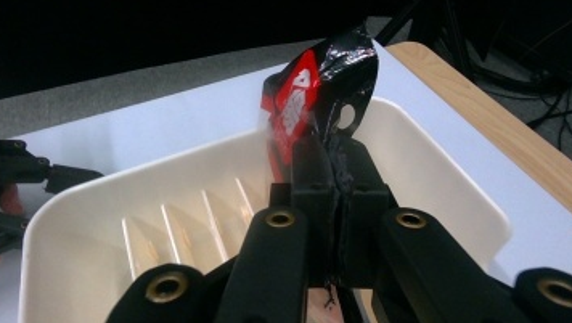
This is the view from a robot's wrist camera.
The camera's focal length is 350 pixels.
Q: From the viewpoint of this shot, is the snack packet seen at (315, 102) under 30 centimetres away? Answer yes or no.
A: Yes.
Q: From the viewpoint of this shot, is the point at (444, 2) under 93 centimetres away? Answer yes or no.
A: No.
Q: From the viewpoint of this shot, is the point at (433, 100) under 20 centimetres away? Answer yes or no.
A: No.
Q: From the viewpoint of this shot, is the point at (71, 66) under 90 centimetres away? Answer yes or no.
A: No.
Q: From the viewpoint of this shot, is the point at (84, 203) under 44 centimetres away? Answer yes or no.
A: Yes.
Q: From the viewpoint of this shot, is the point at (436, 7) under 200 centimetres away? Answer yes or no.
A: Yes.
